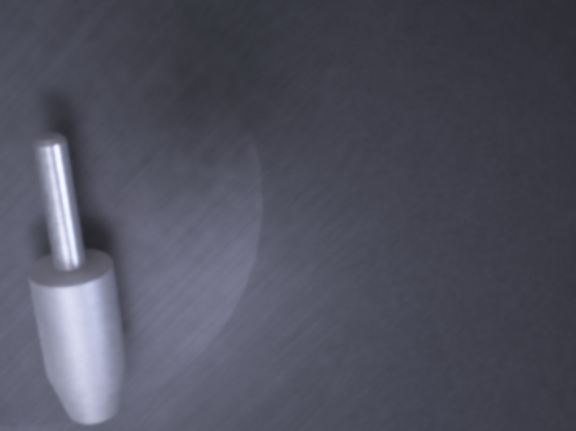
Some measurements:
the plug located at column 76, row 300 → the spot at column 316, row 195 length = 3.3 centimetres
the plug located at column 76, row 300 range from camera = 14.2 centimetres
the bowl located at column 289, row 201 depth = 14.7 centimetres
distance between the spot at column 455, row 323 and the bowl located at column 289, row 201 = 2.6 centimetres
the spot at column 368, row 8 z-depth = 13.1 centimetres
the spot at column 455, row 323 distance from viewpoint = 14.3 centimetres
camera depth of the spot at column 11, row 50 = 14.0 centimetres
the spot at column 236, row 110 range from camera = 14.2 centimetres
